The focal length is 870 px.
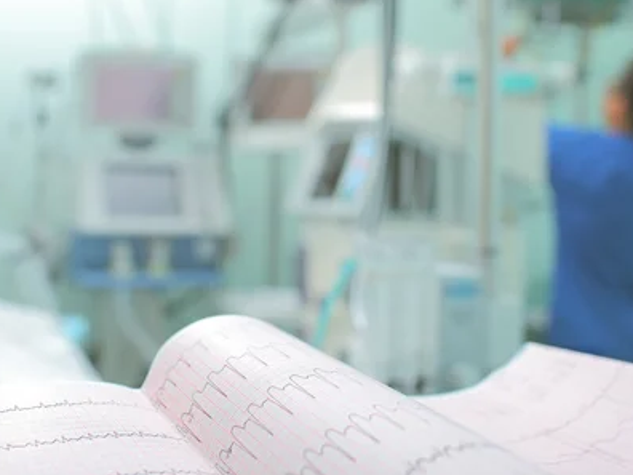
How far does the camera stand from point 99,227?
3229mm

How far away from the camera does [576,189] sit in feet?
8.18

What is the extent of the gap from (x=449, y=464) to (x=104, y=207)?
2.97 metres

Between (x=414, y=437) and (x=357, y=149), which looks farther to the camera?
(x=357, y=149)

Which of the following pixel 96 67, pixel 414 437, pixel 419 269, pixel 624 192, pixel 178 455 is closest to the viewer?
pixel 414 437

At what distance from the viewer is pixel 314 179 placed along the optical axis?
2.64 meters

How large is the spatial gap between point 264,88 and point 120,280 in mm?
953

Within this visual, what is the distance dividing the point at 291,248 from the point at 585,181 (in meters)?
2.14

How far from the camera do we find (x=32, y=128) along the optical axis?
3958mm

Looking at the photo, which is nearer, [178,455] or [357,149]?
[178,455]

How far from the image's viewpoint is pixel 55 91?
394 cm

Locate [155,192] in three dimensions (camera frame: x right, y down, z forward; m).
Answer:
(-0.65, -0.18, 3.51)

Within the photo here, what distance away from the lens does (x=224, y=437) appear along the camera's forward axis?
0.72m

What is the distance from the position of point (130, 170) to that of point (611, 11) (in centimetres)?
203

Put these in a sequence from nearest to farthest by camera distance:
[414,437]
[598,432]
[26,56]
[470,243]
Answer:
[414,437], [598,432], [470,243], [26,56]

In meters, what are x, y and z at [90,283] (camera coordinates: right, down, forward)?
(-0.84, 0.17, 3.19)

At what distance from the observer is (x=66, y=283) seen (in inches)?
153

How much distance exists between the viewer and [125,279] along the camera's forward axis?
127 inches

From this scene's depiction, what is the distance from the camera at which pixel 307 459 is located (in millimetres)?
603

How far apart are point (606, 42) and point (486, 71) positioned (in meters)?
3.36

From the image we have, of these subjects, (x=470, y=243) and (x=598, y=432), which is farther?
(x=470, y=243)

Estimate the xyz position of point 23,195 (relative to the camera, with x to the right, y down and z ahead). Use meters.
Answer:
(-1.36, -0.19, 3.99)

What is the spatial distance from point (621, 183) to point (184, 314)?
224 cm
